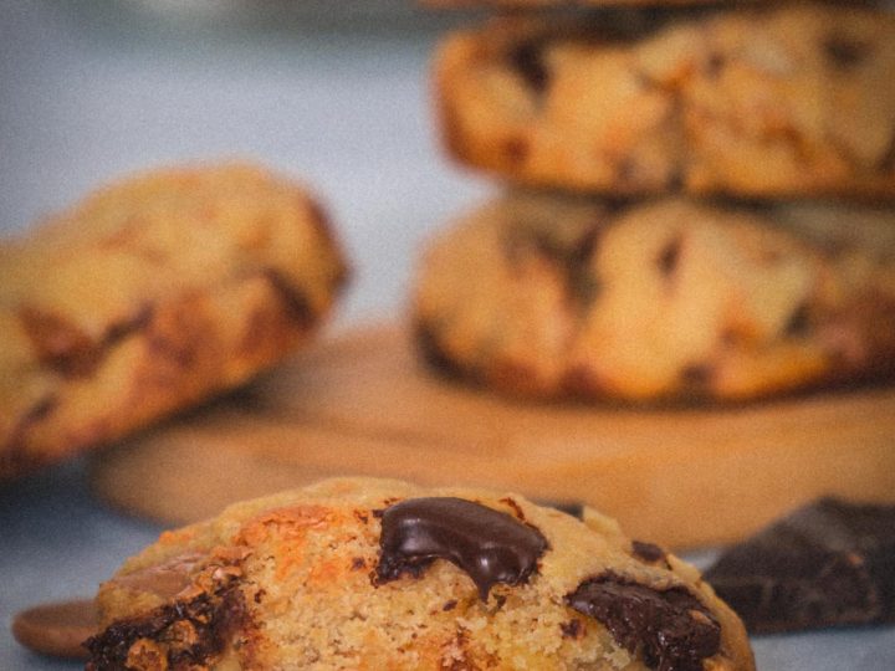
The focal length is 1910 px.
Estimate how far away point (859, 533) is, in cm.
25.8
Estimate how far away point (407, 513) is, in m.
0.213
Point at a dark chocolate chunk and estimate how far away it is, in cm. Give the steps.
Location: (458, 542)
Edges: (382, 532), (543, 552)
Apparent size = sqrt((543 - 382)**2 + (552 - 532)**2) = 162 px
Physical size ~ 1.8 cm
Depth = focal length * physical size / apparent size = 1910 * 1.8 / 162 = 21.2 cm
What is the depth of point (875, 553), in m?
0.254
